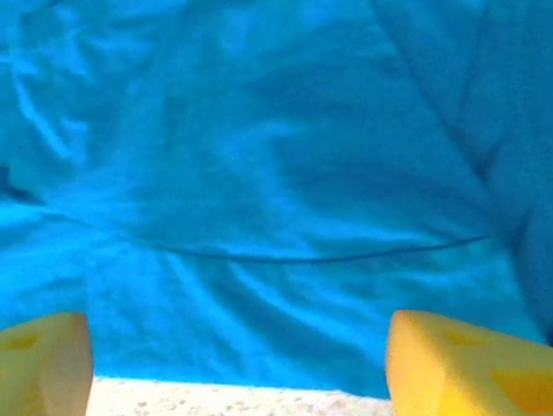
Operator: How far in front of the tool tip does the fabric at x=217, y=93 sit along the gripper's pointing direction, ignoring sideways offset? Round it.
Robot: 16 cm
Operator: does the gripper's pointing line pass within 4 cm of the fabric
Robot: yep
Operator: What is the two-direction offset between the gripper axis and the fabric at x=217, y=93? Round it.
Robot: left: 1 cm, down: 2 cm
